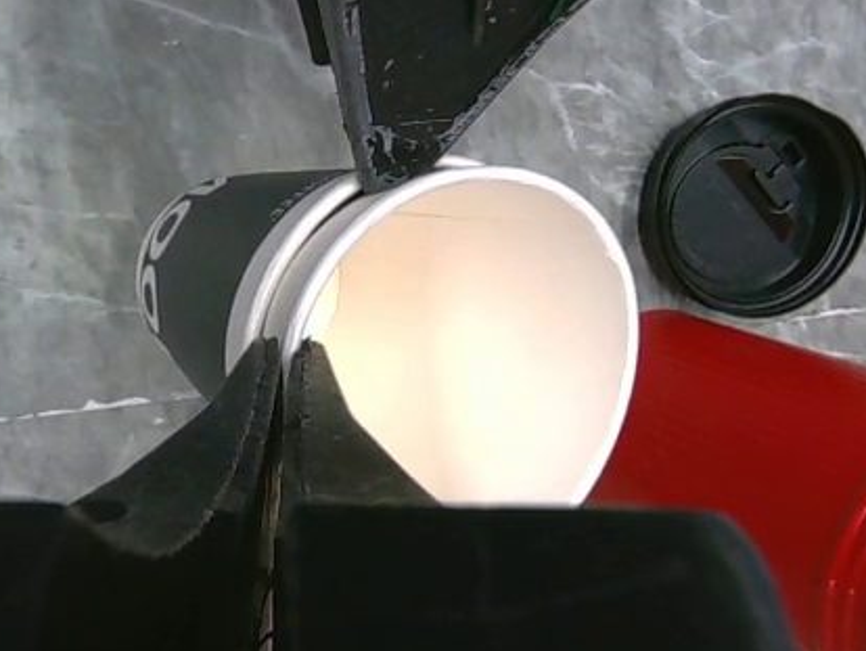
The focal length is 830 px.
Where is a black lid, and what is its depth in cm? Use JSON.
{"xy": [758, 187], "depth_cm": 34.5}
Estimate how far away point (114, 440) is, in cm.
29.4
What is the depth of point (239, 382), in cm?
11.8
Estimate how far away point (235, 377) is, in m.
0.121
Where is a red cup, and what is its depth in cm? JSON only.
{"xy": [837, 459], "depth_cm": 24.4}
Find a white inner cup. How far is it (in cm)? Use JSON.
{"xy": [465, 296], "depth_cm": 19.9}
